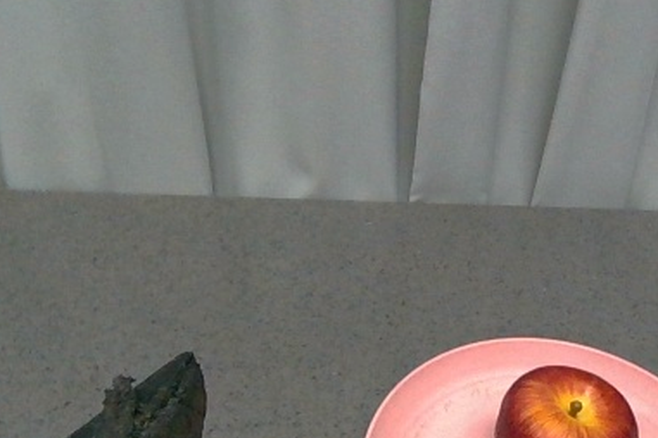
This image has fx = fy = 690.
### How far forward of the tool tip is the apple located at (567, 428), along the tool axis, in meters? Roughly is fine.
0.19 m.

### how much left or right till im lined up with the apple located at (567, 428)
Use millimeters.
Right 67 mm.

